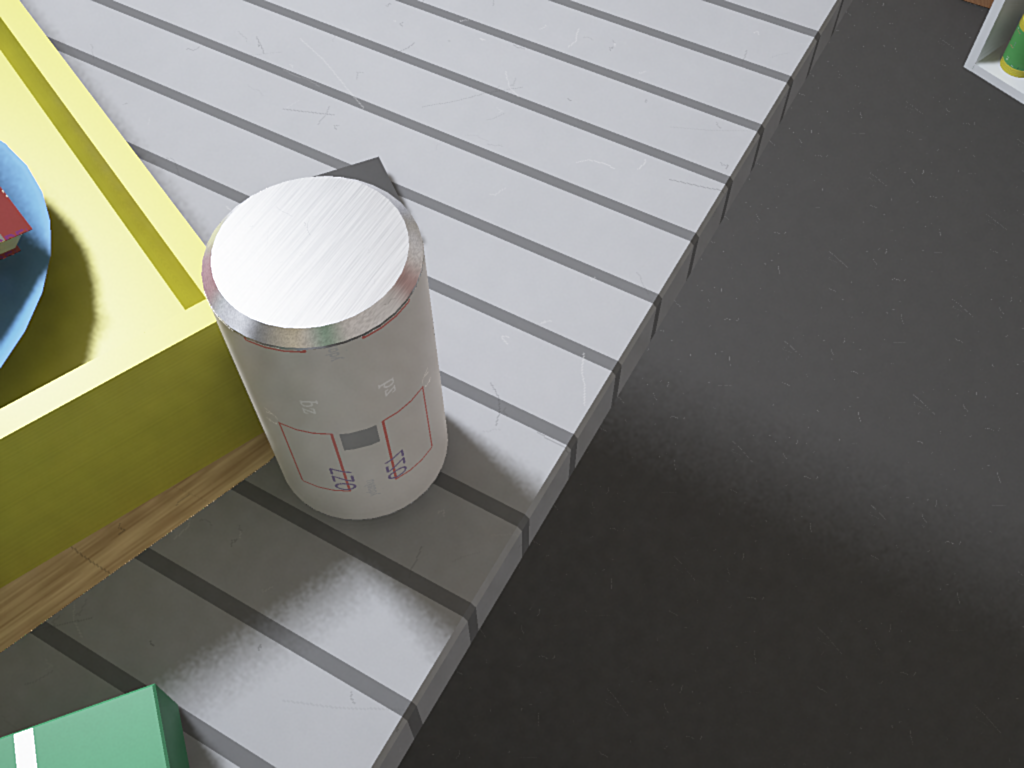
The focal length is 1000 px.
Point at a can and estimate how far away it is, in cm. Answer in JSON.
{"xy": [333, 340], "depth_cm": 28.0}
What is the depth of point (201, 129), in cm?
49.5
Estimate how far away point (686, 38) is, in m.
0.529
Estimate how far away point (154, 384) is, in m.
0.341
